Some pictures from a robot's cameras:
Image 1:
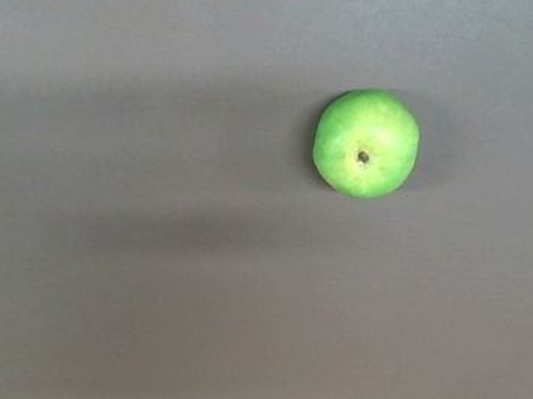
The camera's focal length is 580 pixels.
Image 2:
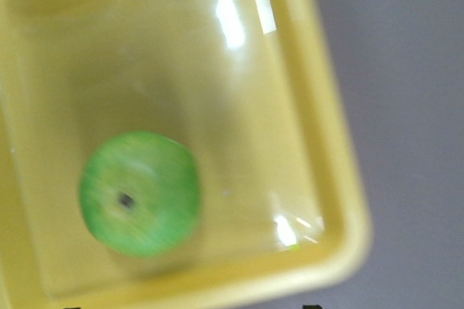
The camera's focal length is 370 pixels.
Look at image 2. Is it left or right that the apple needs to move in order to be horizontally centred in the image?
Right.
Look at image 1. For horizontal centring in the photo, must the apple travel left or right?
Left.
